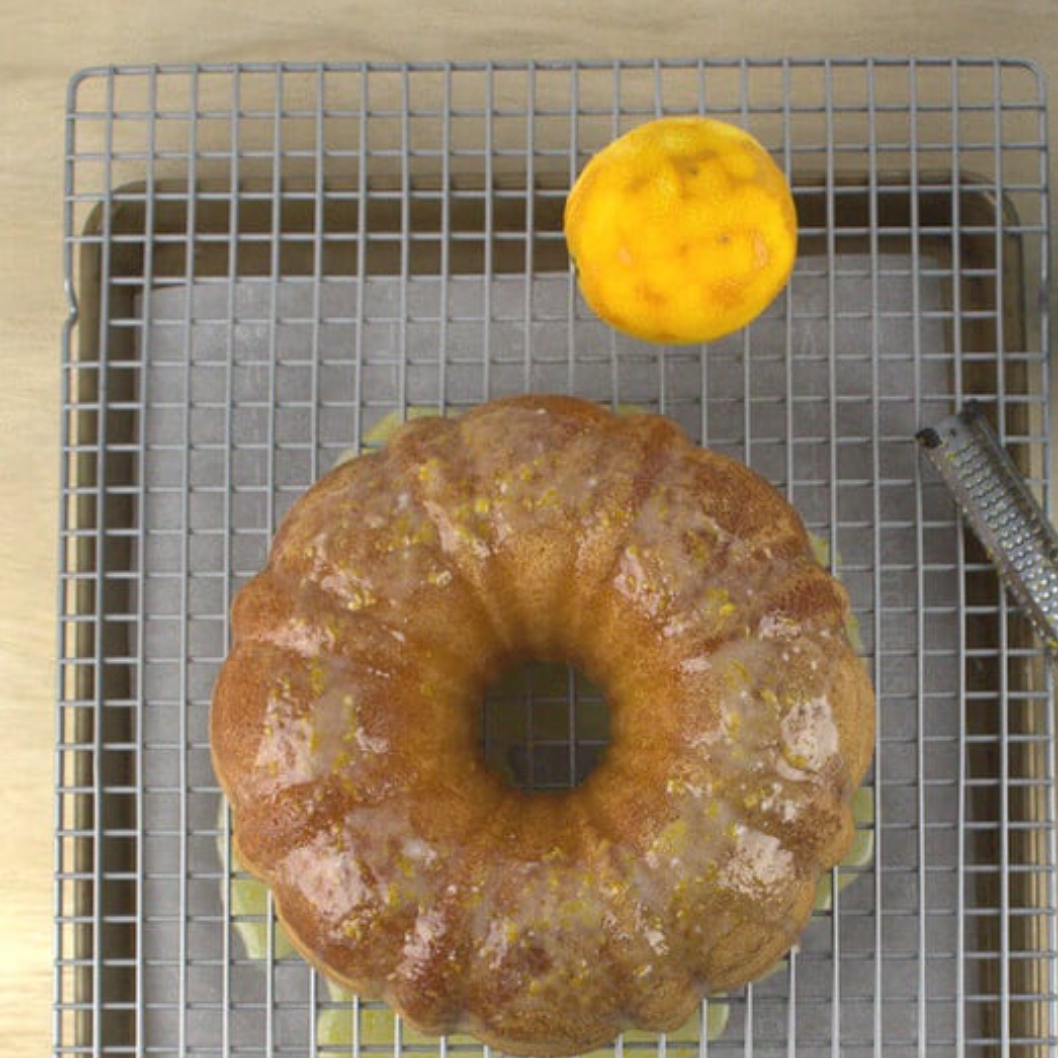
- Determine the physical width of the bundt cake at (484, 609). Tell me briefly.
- roughly 8 inches
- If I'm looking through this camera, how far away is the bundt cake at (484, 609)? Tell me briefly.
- Around 32 inches.
